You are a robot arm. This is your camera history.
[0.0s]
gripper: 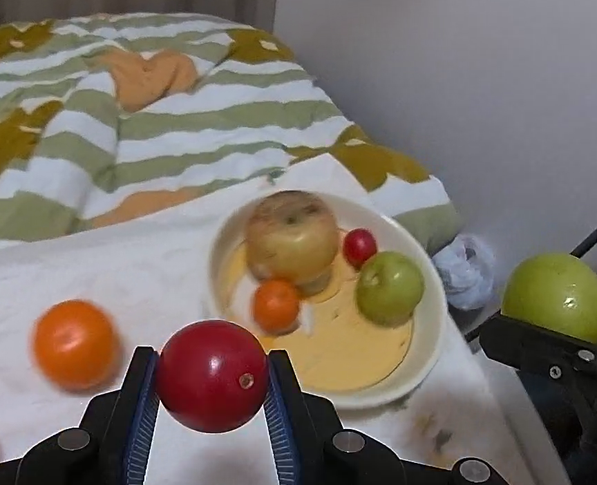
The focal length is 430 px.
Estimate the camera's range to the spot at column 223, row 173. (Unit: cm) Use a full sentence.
The depth at the spot at column 223, row 173 is 63 cm.
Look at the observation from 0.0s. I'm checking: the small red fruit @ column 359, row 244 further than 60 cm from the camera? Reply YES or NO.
NO
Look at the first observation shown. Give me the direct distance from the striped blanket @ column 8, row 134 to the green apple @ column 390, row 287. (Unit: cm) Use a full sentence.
The Euclidean distance from the striped blanket @ column 8, row 134 to the green apple @ column 390, row 287 measures 63 cm.
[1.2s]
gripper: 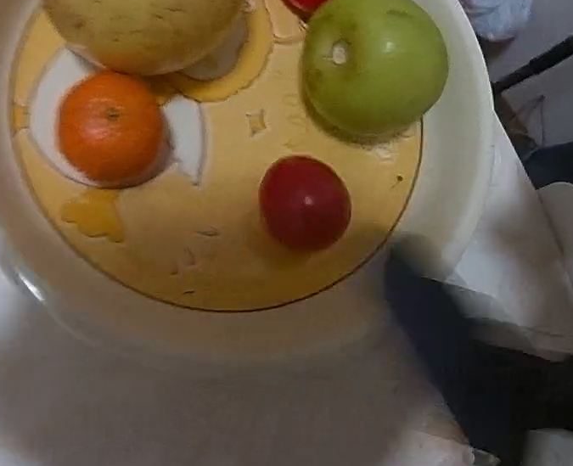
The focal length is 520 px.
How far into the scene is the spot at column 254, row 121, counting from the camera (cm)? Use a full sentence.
The distance between the lens and the spot at column 254, row 121 is 19 cm.
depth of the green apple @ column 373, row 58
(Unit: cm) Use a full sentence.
The distance from the camera to the green apple @ column 373, row 58 comes out to 16 cm.
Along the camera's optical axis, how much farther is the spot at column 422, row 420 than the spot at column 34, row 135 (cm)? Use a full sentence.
Behind the spot at column 34, row 135, at a greater camera distance, sits the spot at column 422, row 420, by 3 cm.
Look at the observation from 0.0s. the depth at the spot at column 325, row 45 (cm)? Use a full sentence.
The distance from the camera to the spot at column 325, row 45 is 112 cm.
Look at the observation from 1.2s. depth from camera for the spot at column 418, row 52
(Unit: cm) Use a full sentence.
From the lens, the spot at column 418, row 52 is about 16 cm away.
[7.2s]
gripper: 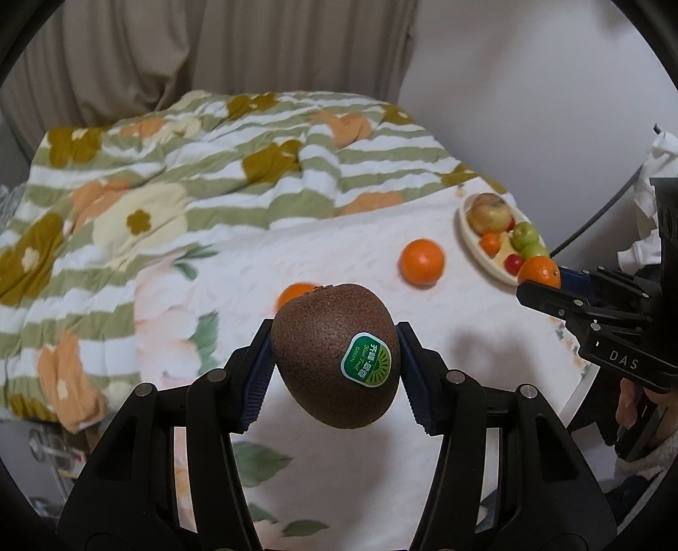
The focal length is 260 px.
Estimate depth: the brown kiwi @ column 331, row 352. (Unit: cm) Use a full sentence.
The brown kiwi @ column 331, row 352 appears at a camera distance of 8 cm.
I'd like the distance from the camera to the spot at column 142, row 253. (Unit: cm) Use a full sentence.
The depth of the spot at column 142, row 253 is 47 cm.
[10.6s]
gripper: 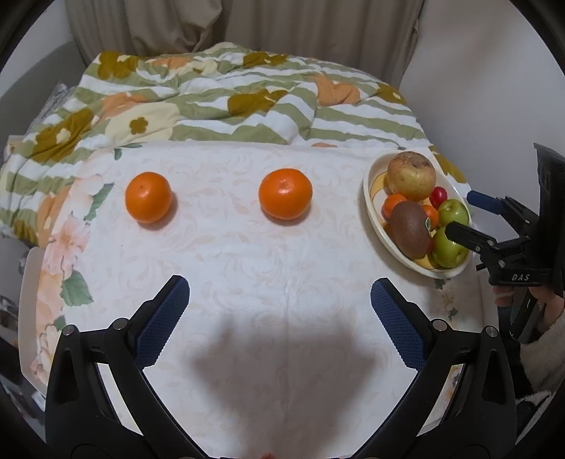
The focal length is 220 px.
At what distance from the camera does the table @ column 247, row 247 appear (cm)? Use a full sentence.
From the viewpoint of this photo, the table @ column 247, row 247 is 23 cm away.
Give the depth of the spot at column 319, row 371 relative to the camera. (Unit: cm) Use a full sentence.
From where the picture was taken, the spot at column 319, row 371 is about 17 cm away.
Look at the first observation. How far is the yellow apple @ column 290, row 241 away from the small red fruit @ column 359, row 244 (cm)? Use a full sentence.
A straight line from the yellow apple @ column 290, row 241 to the small red fruit @ column 359, row 244 would be 9 cm long.
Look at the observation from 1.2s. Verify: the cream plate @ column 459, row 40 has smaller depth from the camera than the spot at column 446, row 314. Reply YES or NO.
NO
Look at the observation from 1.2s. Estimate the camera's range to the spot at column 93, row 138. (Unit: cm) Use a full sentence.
By my estimate, the spot at column 93, row 138 is 15 cm from the camera.
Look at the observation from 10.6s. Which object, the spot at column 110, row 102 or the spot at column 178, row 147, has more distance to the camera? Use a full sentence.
As for the spot at column 110, row 102 and the spot at column 178, row 147, the farther away is the spot at column 110, row 102.
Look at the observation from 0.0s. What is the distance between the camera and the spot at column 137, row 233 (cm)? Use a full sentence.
Seen from the camera, the spot at column 137, row 233 lies at a depth of 34 cm.
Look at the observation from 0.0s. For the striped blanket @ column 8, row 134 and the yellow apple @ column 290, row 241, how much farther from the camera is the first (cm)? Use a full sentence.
Relative to the camera, the striped blanket @ column 8, row 134 is deeper than the yellow apple @ column 290, row 241 by 27 cm.
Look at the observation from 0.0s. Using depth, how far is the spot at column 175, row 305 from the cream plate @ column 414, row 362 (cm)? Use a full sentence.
The 3D distance between the spot at column 175, row 305 and the cream plate @ column 414, row 362 comes to 19 cm.
